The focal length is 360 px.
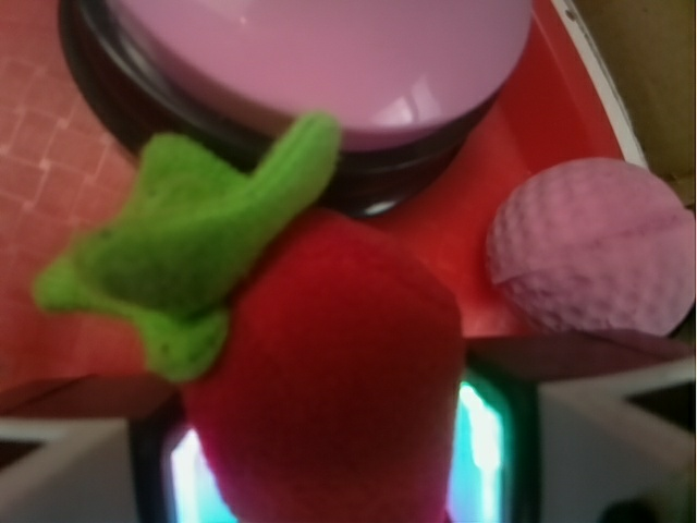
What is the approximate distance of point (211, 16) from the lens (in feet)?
0.148

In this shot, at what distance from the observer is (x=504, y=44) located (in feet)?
0.183

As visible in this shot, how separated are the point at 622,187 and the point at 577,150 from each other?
3.3cm

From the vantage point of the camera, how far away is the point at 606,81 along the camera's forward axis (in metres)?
0.119

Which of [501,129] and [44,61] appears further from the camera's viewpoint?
[501,129]

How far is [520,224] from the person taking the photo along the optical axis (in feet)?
0.227

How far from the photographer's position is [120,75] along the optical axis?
50 mm

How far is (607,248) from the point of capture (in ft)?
0.192

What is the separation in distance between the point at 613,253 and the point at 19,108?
113mm

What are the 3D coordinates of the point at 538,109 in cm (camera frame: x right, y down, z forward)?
(5.3, -4.0, 8.8)

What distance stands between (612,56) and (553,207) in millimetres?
106

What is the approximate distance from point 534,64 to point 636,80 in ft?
0.235

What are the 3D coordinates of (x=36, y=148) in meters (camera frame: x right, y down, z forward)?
(-0.057, -0.023, 0.065)

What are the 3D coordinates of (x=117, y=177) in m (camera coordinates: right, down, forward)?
(-0.042, -0.017, 0.068)

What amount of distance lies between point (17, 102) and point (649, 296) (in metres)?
0.122

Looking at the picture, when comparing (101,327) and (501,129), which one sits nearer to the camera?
(101,327)

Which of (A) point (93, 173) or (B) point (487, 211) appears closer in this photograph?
(A) point (93, 173)

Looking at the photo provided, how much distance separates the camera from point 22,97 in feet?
0.209

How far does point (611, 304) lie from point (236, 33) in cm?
7.4

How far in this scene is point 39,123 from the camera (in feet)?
0.212

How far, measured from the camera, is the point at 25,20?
63mm

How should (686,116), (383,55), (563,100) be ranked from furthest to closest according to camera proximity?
(686,116)
(563,100)
(383,55)

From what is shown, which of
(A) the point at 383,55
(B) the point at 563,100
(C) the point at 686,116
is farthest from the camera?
(C) the point at 686,116
